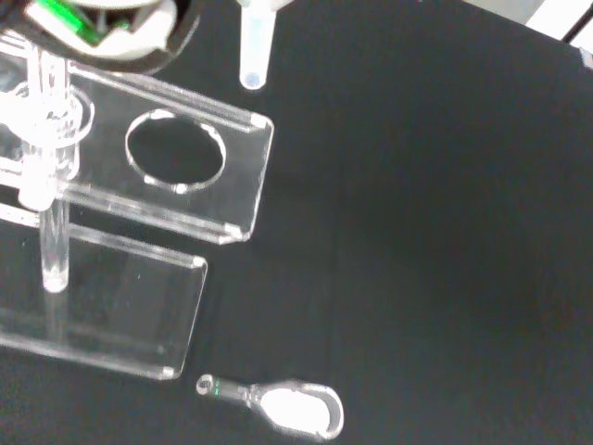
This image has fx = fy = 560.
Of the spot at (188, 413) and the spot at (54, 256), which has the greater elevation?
The spot at (54, 256).
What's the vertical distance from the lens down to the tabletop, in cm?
39.7 centimeters.
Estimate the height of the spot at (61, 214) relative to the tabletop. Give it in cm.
10.3 centimeters.
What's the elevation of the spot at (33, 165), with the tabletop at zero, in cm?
18.1 centimeters.
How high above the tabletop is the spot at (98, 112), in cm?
18.9 centimeters.
